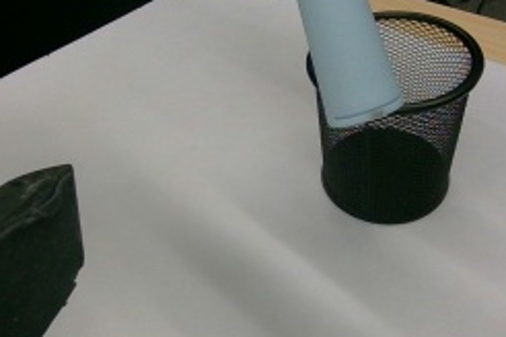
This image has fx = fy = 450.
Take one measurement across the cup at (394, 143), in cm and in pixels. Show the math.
Actual size ≈ 12.7 cm
Edges: (394, 13), (394, 222)
Apparent size = 222 − 13 = 209 px
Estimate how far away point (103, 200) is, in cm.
32.8
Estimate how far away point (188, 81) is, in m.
0.420
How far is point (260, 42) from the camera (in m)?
0.450
